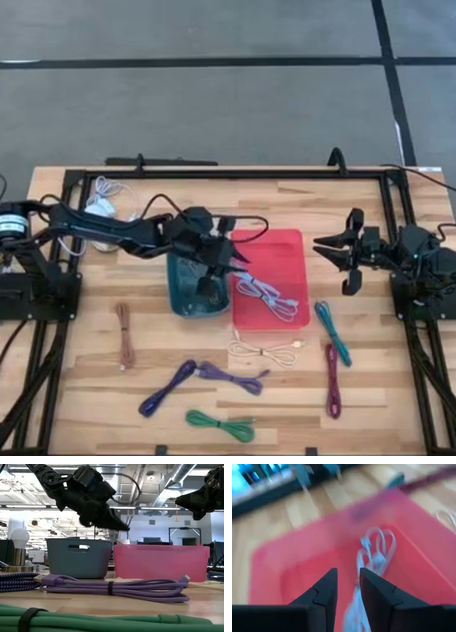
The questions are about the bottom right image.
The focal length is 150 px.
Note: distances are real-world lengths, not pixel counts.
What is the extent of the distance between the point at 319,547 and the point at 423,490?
0.26 m

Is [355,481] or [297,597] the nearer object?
[297,597]

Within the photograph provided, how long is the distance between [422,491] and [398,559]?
186mm

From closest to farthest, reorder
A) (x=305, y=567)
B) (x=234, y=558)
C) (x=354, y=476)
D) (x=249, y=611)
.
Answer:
(x=249, y=611) → (x=305, y=567) → (x=234, y=558) → (x=354, y=476)

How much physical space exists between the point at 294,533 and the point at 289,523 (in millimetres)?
144

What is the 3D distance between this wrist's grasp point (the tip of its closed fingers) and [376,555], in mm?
153

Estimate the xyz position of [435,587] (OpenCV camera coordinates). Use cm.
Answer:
(12.3, 5.3, 20.8)

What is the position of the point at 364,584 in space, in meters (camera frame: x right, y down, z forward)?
(0.012, 0.022, 0.092)

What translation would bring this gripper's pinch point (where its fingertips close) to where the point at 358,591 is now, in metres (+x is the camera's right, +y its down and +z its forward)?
(0.017, 0.044, 0.117)

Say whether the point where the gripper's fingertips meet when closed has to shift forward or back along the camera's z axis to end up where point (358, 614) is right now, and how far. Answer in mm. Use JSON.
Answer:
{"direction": "forward", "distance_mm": 95}

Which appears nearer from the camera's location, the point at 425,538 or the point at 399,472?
the point at 425,538

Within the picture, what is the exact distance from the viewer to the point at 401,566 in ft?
0.78

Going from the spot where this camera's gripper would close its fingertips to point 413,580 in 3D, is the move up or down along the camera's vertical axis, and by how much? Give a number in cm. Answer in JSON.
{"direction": "down", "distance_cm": 2.6}

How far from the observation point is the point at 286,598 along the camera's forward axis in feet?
0.81

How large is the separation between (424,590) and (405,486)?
0.779ft

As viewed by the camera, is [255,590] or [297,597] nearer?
[255,590]

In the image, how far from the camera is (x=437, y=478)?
1.136 feet

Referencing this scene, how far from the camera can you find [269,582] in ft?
0.80

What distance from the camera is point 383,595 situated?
0.07 metres

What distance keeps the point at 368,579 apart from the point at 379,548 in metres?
0.18

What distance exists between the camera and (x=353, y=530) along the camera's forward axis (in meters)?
0.29

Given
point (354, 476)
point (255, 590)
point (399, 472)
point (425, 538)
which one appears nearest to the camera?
point (255, 590)

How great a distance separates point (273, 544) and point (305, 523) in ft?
0.42

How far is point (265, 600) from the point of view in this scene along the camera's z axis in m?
0.22

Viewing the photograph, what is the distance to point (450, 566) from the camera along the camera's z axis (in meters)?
0.21

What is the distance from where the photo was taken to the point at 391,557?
24.9 cm

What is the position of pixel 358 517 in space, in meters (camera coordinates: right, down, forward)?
(0.027, -0.056, 0.280)
